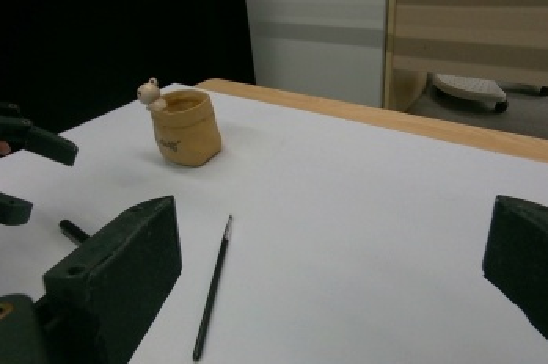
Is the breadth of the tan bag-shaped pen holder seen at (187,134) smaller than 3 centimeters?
no
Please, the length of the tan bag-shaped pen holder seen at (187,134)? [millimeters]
about 101 millimeters
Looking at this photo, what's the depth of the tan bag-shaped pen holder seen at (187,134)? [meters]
about 0.409 meters
